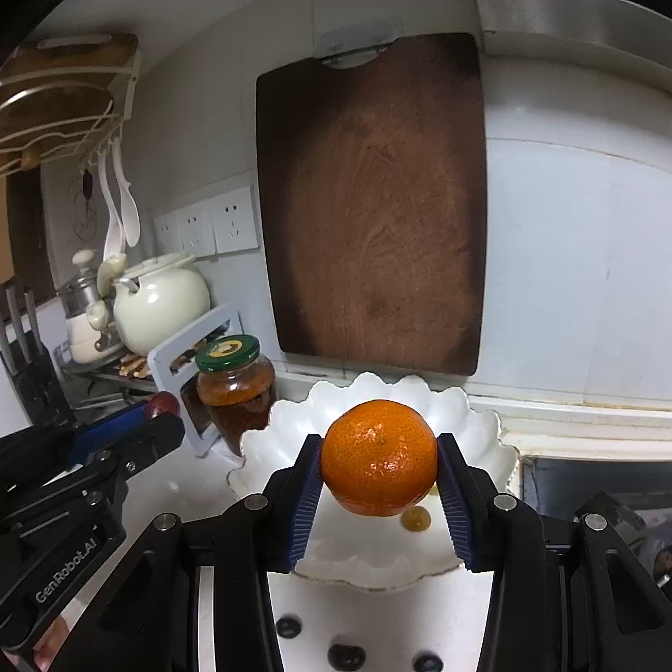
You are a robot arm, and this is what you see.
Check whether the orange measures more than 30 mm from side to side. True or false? True
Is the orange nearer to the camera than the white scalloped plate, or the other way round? The orange
